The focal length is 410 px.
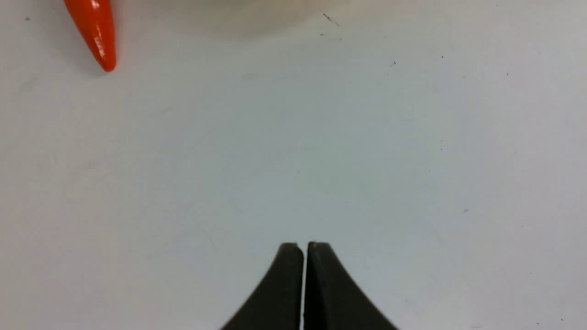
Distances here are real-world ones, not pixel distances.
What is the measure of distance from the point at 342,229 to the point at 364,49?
0.14 meters

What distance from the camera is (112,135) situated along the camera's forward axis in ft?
1.04

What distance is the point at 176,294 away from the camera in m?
0.32

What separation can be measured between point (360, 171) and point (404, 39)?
10.6 cm

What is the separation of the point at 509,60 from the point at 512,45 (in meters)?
0.01

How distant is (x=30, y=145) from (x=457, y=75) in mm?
330

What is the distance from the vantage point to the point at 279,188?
1.053 ft

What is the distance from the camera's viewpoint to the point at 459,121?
321mm

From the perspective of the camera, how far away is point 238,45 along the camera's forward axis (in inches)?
12.37

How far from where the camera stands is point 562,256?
12.97 inches

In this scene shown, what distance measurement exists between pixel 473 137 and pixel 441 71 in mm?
57

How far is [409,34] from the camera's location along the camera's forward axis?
0.32 metres

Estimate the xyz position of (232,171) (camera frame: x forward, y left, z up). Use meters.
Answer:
(0.320, 0.049, -0.001)

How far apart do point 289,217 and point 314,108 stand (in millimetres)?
87

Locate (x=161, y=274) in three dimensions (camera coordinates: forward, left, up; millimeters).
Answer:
(323, 104, -81)

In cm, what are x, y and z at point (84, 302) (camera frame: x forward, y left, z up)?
(32.3, 16.4, -10.3)

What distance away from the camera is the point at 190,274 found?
0.32 metres

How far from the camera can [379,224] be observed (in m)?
0.33
